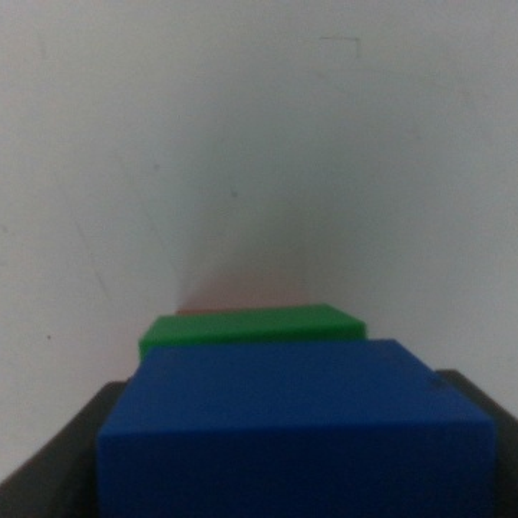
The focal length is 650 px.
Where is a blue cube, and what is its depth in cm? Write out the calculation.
Location: (292, 430)
Opposite edges: (101, 429), (493, 427)
Apparent span = sqrt((493 - 101)^2 + (429 - 427)^2) = 392 px
Actual span ≈ 5.7 cm
Distance = focal length * actual span / apparent span = 650 * 5.7 / 392 = 9.5 cm
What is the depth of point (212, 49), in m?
0.240
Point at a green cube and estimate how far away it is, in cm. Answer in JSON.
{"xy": [252, 330], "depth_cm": 21.5}
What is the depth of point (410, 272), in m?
0.248
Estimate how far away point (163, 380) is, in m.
0.129
